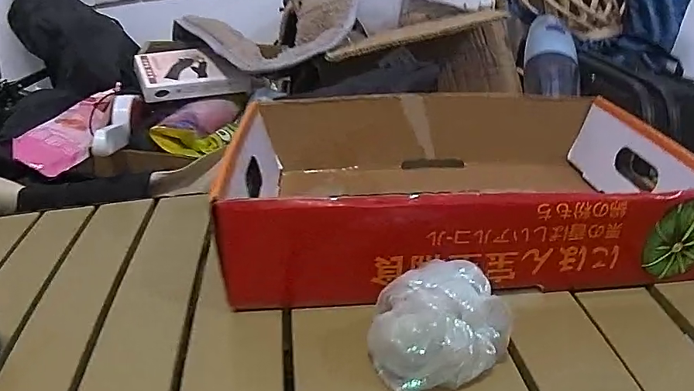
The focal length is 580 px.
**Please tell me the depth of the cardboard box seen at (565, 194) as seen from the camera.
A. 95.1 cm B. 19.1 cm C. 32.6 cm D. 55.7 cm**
C

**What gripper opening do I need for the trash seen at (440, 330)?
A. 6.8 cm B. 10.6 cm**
A

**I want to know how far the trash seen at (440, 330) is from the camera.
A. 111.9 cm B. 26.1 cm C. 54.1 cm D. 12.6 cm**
B

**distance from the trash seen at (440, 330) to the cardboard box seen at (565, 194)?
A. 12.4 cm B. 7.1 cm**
A

